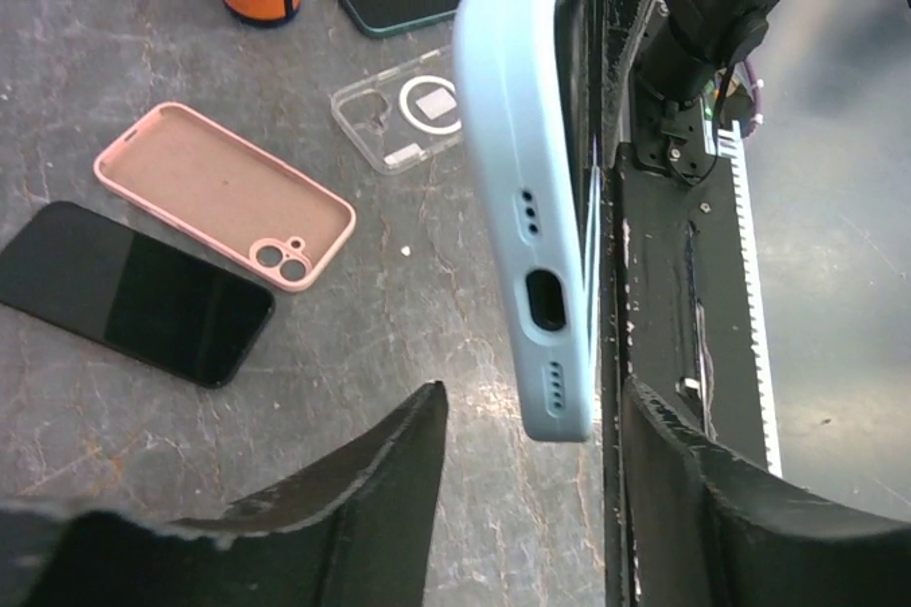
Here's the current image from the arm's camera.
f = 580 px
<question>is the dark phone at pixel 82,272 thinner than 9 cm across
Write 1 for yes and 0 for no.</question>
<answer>1</answer>
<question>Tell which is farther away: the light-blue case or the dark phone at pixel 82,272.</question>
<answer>The dark phone.</answer>
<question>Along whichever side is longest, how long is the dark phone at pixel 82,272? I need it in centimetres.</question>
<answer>Roughly 14.8 cm.</answer>
